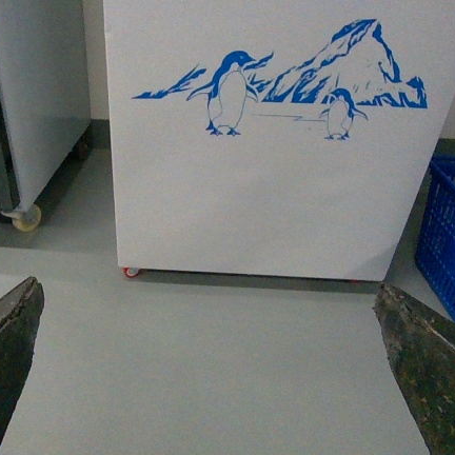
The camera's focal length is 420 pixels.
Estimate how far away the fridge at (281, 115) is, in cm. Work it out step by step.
Actual size ≈ 48.2 cm
Edges: (111, 115), (446, 115)
Size in the image = 446 − 111 = 335 px
Depth = focal length × actual size / size in the image = 420 × 48.2 / 335 = 60.4 cm
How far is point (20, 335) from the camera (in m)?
0.087
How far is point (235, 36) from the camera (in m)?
0.562
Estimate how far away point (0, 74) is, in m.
0.684
